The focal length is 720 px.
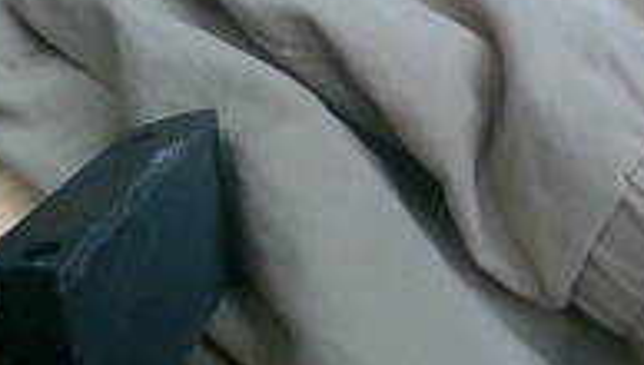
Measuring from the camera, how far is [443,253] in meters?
0.10

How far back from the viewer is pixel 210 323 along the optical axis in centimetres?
9.7

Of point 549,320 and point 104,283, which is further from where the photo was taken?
point 549,320

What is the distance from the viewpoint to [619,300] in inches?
3.69

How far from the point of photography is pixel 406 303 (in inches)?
3.42

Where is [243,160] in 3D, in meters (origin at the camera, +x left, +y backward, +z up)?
(0.009, -0.094, 0.003)

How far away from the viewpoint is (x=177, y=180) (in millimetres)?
85

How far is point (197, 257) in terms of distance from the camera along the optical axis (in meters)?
0.09

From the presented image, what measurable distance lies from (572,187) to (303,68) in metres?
0.04

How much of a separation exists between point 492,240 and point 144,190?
0.153ft

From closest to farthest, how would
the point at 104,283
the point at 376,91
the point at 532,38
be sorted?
the point at 104,283
the point at 376,91
the point at 532,38

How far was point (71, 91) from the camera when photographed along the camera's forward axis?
111 mm

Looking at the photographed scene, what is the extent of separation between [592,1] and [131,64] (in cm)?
9.4

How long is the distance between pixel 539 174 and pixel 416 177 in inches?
0.69

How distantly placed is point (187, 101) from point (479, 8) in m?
0.05

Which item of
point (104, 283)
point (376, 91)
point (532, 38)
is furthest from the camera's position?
point (532, 38)

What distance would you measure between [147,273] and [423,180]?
4.1 cm

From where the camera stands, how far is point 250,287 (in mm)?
97

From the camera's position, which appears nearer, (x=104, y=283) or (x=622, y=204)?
(x=104, y=283)

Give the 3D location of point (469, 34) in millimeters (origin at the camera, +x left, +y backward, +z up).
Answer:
(-23, -108, 23)

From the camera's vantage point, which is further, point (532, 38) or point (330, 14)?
point (532, 38)

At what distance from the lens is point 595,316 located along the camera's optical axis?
9.7 centimetres

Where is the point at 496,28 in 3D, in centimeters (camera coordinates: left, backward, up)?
(-2.8, -11.4, 2.5)
